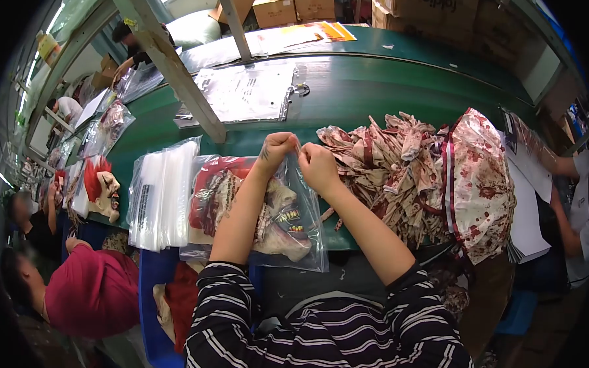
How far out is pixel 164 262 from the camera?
25.72 inches

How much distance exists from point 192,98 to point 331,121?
400mm

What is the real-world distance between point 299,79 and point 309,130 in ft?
0.817

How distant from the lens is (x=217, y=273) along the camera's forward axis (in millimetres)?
338

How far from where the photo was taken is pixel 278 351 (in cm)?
22.5

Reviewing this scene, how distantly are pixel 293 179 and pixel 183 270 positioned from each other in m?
0.651

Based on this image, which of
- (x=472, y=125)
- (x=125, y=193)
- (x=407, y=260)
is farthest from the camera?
(x=125, y=193)

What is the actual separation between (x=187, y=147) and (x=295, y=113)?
0.363m

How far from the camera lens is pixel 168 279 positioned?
66.2 cm

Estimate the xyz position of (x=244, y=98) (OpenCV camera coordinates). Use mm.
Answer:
(-178, -303, 659)

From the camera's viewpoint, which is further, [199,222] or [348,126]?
[348,126]

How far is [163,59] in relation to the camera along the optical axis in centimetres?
27.7

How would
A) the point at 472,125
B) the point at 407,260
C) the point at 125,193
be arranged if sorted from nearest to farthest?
the point at 407,260, the point at 472,125, the point at 125,193

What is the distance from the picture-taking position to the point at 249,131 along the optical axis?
23.75 inches

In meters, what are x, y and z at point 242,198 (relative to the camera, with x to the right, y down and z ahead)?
(-0.114, 0.032, 0.434)

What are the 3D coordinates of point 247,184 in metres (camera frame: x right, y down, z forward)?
(-0.106, 0.000, 0.447)

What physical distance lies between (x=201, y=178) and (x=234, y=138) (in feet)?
0.630

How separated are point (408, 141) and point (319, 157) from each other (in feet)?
0.621

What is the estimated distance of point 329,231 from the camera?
47.0 centimetres

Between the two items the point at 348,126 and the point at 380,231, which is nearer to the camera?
the point at 380,231

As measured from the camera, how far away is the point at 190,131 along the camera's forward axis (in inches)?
25.68

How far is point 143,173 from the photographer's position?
56.4 cm

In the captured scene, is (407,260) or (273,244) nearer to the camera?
(407,260)
